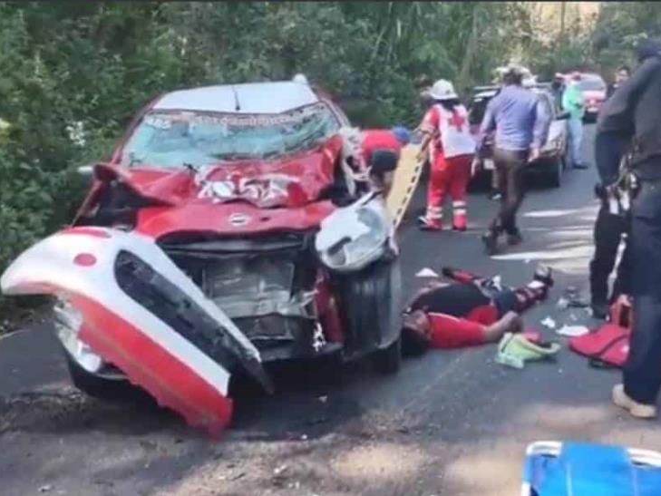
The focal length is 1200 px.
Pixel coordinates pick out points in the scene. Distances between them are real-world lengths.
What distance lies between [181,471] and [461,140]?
7.65 m

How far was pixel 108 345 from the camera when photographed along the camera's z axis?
563cm

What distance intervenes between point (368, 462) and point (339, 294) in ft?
3.64

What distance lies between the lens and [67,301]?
575 cm

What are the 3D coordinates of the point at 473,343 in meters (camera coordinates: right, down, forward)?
(0.91, 0.60, 7.64)

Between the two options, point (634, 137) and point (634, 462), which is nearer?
point (634, 462)

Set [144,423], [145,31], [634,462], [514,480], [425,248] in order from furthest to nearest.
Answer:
[145,31] → [425,248] → [144,423] → [514,480] → [634,462]

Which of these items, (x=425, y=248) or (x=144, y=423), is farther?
(x=425, y=248)

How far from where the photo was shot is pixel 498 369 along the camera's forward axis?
7.17m

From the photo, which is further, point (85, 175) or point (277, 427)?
point (85, 175)

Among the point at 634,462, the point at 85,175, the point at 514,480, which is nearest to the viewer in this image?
the point at 634,462

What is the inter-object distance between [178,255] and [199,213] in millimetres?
380

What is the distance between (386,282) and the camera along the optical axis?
21.5ft

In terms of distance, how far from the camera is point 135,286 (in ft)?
19.2

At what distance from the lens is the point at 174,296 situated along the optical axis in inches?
233

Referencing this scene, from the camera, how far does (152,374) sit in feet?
18.6

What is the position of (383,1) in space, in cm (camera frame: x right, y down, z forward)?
(90, -415, 2027)

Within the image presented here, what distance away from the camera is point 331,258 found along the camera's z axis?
6.27 metres

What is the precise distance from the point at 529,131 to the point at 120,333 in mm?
7300

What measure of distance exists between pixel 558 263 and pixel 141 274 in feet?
18.8

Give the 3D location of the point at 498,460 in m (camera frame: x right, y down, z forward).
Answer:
(0.79, 1.00, 5.67)

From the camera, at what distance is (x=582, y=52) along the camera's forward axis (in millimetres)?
54183

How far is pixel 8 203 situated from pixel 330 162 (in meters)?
3.42
